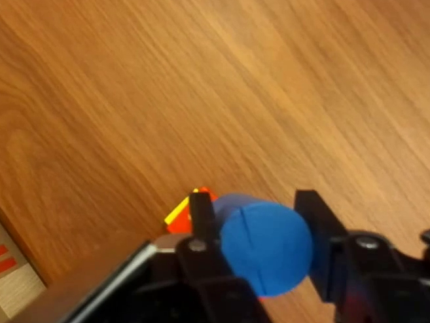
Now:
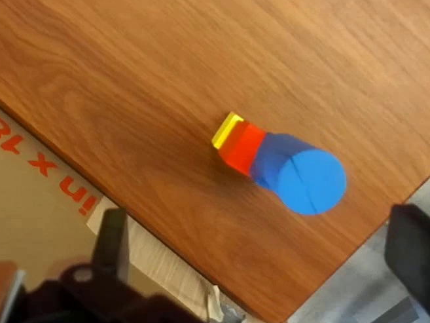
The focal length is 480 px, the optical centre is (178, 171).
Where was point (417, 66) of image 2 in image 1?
[410, 183]
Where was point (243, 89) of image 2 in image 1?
[212, 168]
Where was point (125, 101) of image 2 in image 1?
[77, 153]
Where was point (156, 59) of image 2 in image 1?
[123, 116]
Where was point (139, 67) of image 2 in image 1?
[102, 120]
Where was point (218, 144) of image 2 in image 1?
[170, 221]
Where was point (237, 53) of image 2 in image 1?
[213, 127]
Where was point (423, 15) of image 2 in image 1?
[421, 129]
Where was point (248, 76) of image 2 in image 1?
[220, 154]
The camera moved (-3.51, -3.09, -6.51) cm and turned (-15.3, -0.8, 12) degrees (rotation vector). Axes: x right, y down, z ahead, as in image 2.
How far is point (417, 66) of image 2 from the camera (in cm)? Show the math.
Match in image 1: (410, 183)
Lens distortion: small
Corrected for the turn = (410, 183) rotated by (15.3, 0.8, -12) degrees = (412, 0)
Shift in y = 0 - 66 = -66 px
Pixels from centre = 0 - 171 = -171 px
Depth = (focal length × move down - pixels from centre × move ahead) / shift = (480 × (-3.09) - (-171) × (-6.51)) / (-66) = (-1483.2 - 1113.21) / (-66) = -2596.41 / (-66) = 39.3 cm
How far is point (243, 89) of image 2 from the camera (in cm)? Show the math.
Match in image 1: (212, 168)
Lens distortion: small
Corrected for the turn = (212, 168) rotated by (15.3, 0.8, -12) degrees = (205, 29)
Shift in y = 29 - 89 = -60 px
Pixels from centre = 29 - 171 = -142 px
Depth = (focal length × move down - pixels from centre × move ahead) / shift = (480 × (-3.09) - (-142) × (-6.51)) / (-60) = (-1483.2 - 924.42) / (-60) = -2407.62 / (-60) = 40.1 cm
